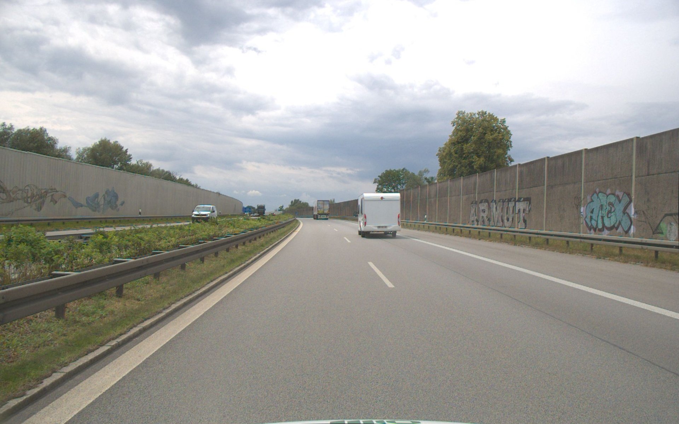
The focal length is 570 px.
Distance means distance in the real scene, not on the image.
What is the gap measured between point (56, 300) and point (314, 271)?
30.7 ft

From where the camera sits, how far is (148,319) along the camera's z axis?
25.3ft

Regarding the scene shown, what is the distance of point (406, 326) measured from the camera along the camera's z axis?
766 centimetres

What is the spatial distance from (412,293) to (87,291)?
6008 millimetres

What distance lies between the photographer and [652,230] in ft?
67.6

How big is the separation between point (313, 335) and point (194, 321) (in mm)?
1986

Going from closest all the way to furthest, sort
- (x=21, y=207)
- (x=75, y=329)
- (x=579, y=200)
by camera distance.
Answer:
(x=75, y=329)
(x=579, y=200)
(x=21, y=207)

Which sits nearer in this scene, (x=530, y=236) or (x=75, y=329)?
(x=75, y=329)

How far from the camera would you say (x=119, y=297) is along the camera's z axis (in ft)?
29.0

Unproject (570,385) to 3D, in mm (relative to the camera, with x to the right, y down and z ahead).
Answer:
(2026, 1514, 5133)

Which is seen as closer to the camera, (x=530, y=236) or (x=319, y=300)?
(x=319, y=300)

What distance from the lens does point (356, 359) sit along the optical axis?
19.6 feet

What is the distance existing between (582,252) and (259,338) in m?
17.4

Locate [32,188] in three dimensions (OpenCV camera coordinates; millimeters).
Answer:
(-19734, -1179, 36019)

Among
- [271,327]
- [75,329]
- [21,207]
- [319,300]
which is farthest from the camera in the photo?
[21,207]

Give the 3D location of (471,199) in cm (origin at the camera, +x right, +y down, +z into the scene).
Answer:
(953, -68, 4311)

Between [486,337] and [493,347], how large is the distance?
20.4 inches

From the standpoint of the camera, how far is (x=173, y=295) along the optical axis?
31.1 ft

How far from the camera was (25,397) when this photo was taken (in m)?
4.52

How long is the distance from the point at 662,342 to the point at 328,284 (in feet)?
22.5

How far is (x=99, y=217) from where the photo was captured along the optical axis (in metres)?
41.9

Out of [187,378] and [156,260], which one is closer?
[187,378]

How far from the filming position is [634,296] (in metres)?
10.5
